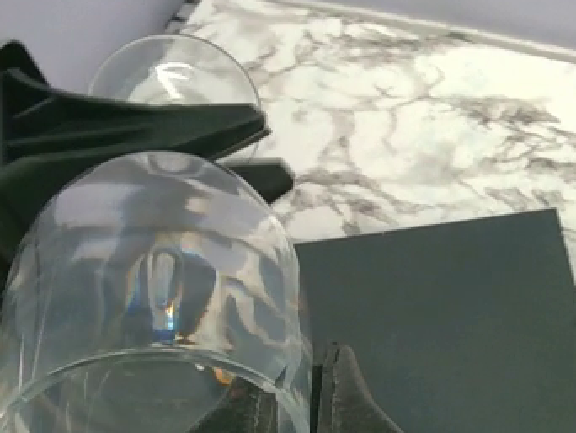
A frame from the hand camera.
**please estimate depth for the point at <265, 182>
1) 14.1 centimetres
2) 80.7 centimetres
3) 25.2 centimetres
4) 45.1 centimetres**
3

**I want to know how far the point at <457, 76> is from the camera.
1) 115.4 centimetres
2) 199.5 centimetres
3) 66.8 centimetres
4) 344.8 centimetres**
3

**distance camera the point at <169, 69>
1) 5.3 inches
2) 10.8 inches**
2

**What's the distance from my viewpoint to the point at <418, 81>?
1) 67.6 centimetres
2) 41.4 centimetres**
1

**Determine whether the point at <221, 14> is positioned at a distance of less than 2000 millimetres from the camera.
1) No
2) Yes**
2

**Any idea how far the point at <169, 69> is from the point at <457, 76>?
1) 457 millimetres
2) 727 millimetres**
1

